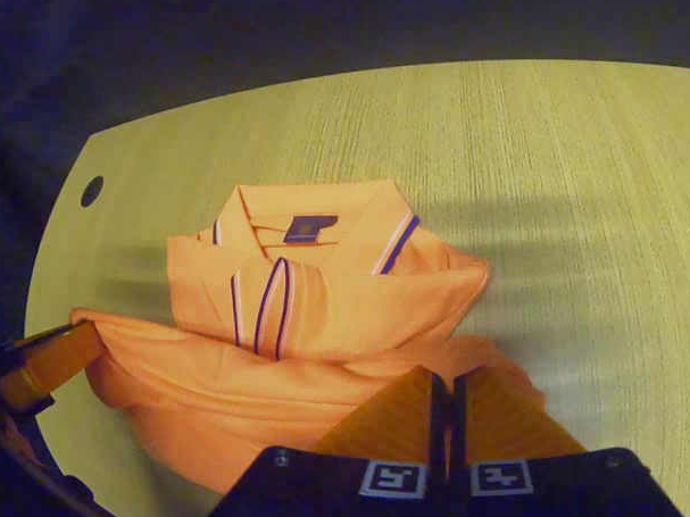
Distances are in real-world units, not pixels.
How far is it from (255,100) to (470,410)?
44.3 cm

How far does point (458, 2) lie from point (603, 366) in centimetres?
38.0

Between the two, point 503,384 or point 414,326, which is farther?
point 414,326

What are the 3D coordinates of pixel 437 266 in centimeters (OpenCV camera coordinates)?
(6.4, 0.7, 25.0)

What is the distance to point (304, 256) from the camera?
0.29 meters

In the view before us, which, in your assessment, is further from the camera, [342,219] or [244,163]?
[244,163]

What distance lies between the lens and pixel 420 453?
86 mm

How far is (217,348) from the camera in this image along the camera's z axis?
242mm

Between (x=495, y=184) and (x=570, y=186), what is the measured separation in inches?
2.45

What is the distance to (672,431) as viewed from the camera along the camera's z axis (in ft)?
0.45

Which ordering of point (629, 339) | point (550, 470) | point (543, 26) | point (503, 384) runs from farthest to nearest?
1. point (543, 26)
2. point (629, 339)
3. point (503, 384)
4. point (550, 470)

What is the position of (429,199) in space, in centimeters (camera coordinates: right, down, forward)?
(6.6, -5.3, 27.9)

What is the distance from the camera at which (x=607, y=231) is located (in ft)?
0.70

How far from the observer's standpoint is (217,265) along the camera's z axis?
30.1 centimetres

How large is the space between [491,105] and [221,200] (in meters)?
0.29

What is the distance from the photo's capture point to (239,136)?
38.6cm

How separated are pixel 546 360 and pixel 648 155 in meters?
0.23

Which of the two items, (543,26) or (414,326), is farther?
(543,26)

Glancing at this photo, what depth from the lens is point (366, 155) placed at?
0.32 meters

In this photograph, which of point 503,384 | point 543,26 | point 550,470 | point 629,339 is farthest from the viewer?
point 543,26

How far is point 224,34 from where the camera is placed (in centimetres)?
33.7

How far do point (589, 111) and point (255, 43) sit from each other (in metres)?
0.38

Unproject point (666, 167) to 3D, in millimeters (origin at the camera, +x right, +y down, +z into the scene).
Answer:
(270, -83, 211)
